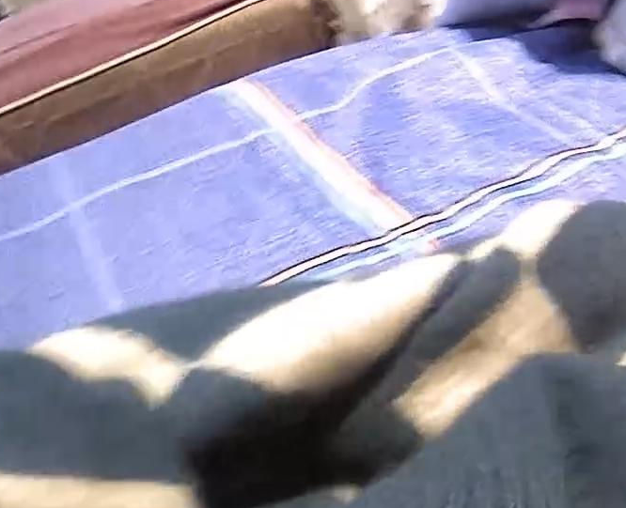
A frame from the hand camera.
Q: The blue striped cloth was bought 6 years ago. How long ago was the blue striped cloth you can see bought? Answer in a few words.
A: 6 years ago
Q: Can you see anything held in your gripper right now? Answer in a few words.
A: No, nothing visible.
Q: Check which of the surface at (468, 170) and the surface at (611, 15) is farther from the camera. Format: JSON
A: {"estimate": "surface at (611, 15)"}
Q: Report the depth value at the blue plaid bedspread near (155, 199). (Unit: mm) No need to be exact. Format: JSON
A: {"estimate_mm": 441}
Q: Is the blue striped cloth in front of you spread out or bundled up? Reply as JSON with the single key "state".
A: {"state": "spread out"}
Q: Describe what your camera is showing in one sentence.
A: A blue cloth with pale and coloured stripes is spread out in bright light, with dark grey and beige patches across the foreground and a brown and maroon padded-looking object at the upper left.
Q: Say the depth of the surface at (527, 181). (Unit: mm) No need to be exact. Format: JSON
A: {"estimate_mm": 410}
Q: Can you measure the blue plaid bedspread near (155, 199) to the surface at (254, 115)? (Unit: mm) No need to be exact. Format: JSON
A: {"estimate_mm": 116}
